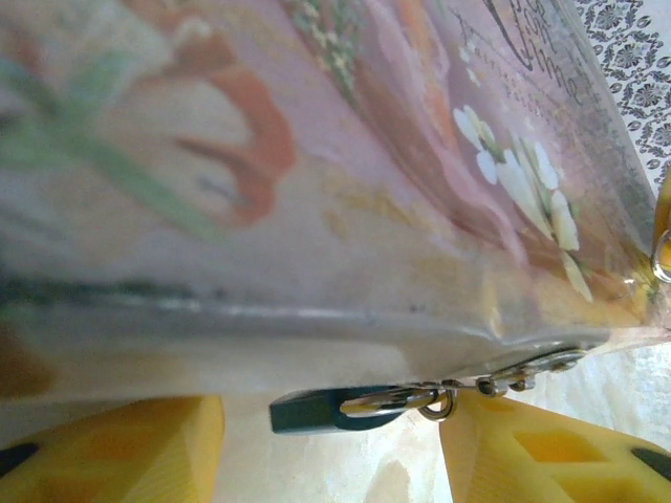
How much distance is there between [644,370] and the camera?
370 mm

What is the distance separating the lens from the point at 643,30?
0.540 m

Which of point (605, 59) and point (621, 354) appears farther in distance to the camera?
point (605, 59)

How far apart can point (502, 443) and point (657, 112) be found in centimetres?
68.0

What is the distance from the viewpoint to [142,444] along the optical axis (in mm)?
65

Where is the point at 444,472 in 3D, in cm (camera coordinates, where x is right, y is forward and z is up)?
(4.4, 15.5, -8.2)

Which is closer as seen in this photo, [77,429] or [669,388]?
[77,429]

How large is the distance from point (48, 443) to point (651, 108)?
0.727m

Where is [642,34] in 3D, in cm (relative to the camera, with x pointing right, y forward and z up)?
(41.5, 54.1, 29.2)

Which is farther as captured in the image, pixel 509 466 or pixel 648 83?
pixel 648 83

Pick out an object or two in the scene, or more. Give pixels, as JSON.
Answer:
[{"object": "padlock", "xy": [304, 411]}]

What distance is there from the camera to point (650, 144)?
1.859ft

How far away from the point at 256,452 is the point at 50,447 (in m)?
0.057

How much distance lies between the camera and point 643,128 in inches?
22.32

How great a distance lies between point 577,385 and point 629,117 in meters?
0.491

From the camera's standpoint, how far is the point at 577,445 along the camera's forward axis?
6.8cm

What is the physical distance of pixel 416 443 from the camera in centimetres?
15.0

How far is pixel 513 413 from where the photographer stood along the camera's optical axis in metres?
0.076
